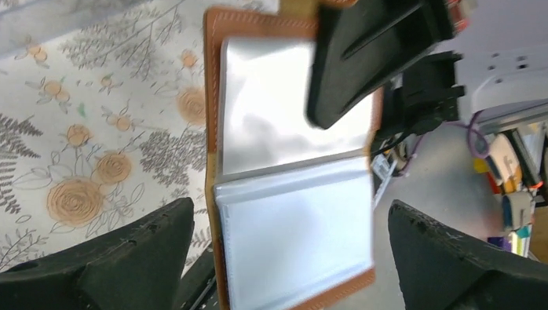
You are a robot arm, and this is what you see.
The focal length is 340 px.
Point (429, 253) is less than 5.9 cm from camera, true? Nope
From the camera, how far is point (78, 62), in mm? 314 mm from the camera.
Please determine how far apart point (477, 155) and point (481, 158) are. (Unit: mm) roughly 13 mm
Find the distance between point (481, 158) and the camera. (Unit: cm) Looks like 67.8 cm.
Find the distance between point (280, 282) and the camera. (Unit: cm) 17.2 cm.
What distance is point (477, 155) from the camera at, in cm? Somewhere near 67.6 cm.
